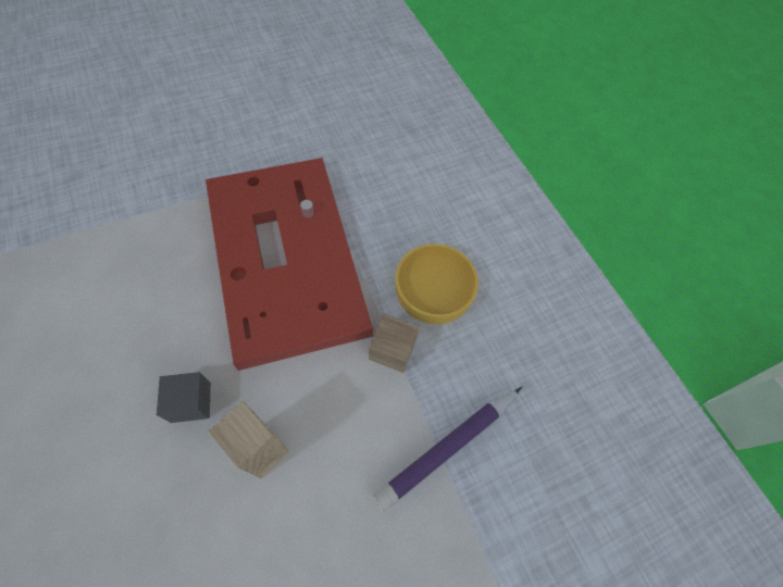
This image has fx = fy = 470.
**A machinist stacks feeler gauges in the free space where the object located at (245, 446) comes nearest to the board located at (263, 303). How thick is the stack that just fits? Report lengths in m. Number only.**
0.048

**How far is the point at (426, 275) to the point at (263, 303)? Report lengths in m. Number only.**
0.148

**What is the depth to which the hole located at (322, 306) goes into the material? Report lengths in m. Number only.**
0.009

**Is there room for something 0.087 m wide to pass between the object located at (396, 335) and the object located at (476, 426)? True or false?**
false

